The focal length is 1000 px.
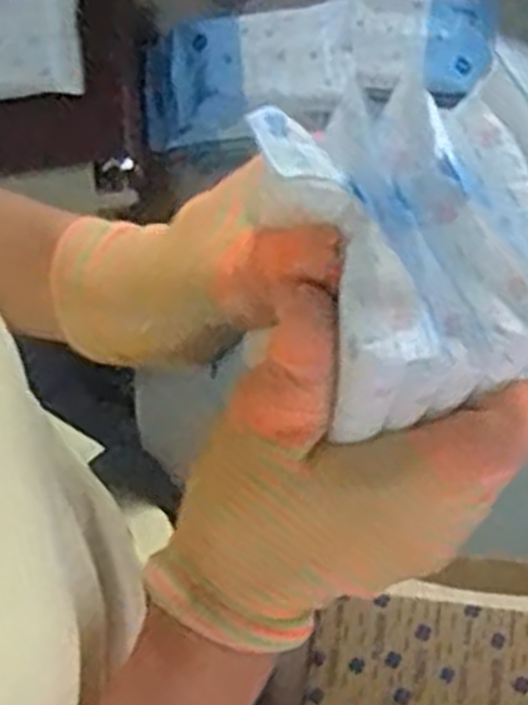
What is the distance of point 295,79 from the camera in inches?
29.51

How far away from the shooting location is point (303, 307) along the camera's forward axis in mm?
271

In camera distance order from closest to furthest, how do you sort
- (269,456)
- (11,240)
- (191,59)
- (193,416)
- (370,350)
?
(370,350), (269,456), (11,240), (193,416), (191,59)

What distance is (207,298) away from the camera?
0.305 m

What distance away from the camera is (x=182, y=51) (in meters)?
0.781

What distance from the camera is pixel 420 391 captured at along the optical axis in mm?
263

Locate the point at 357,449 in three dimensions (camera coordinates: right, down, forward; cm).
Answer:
(2.7, 2.8, 28.3)

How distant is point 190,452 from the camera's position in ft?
1.837

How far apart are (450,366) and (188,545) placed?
0.343ft

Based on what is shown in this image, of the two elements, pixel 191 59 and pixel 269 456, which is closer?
pixel 269 456

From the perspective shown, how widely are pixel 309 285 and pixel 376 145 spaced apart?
4.3cm

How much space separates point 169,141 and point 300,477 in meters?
0.533

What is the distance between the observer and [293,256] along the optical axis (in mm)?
276

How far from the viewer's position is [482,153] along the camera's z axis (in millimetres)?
286

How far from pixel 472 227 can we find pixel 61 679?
0.511ft

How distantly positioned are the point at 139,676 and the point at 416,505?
11.1cm

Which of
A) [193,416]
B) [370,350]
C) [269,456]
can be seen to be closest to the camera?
[370,350]

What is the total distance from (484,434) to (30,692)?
13.7 cm

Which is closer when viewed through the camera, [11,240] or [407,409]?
[407,409]

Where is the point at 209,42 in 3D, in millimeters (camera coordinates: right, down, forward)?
(-38, -222, 769)

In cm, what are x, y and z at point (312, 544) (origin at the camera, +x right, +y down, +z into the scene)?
(1.4, 5.7, 29.2)

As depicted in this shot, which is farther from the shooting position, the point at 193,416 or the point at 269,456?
the point at 193,416

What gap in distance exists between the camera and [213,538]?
0.994 feet
